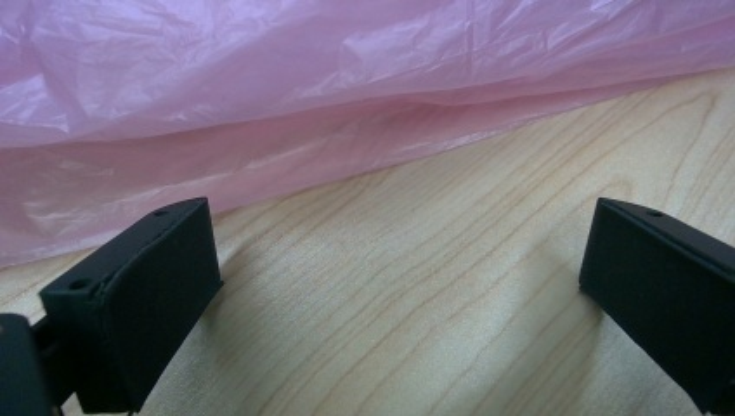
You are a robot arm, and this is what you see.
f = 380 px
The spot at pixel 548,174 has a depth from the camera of 4.3 in.
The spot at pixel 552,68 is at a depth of 4.9 in.
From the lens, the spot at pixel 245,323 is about 3.6 in away.
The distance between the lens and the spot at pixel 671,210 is 4.1 in.
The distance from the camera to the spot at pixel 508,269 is 3.8 in.
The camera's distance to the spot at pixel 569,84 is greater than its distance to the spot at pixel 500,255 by 1.0 in.
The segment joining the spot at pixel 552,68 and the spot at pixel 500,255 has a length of 2.8 in.
